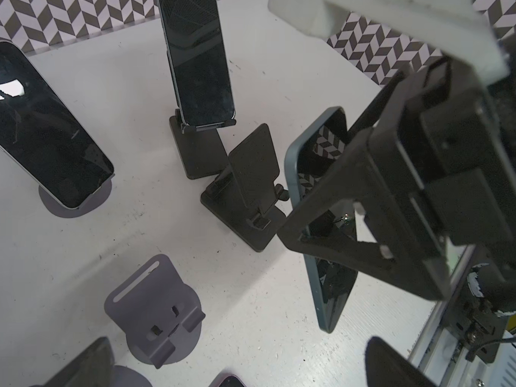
Question: Poking the phone stand at pixel (157, 312) so it moves away from the image's vertical centre line: right or left side?
Answer: right

Question: Which direction, left or right, would you tug the phone stand at pixel (157, 312) to get it farther from the middle of the image?
Answer: left

